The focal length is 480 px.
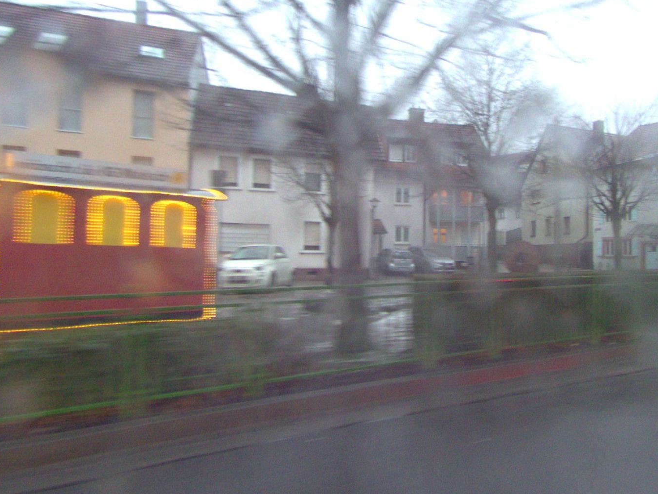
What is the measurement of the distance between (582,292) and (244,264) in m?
9.73

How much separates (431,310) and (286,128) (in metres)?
3.93

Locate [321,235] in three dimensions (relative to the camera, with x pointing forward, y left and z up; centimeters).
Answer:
(2514, 38, 57)

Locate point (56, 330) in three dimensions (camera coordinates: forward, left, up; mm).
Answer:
(7076, 3799, -1122)

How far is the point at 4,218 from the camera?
21.5 ft

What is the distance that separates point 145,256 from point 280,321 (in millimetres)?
2401

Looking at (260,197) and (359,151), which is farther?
(260,197)

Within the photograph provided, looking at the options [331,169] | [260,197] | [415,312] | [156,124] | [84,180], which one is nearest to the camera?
[415,312]

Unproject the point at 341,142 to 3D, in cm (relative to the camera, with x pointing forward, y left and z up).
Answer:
(597, -16, 125)

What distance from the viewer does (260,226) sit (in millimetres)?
24364

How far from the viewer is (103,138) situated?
72.5ft

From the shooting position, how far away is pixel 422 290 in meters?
5.68

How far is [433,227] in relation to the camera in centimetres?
3464

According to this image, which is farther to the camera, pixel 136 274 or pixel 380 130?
pixel 136 274

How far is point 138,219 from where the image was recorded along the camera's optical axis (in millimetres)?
7404

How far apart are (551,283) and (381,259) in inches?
879

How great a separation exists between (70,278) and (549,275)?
260 inches

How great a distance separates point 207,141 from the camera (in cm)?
2333

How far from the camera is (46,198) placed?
6.83 meters

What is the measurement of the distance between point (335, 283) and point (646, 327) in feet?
18.2

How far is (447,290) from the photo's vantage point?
5619mm

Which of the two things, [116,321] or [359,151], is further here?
[116,321]

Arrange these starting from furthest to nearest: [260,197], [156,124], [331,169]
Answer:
1. [260,197]
2. [156,124]
3. [331,169]
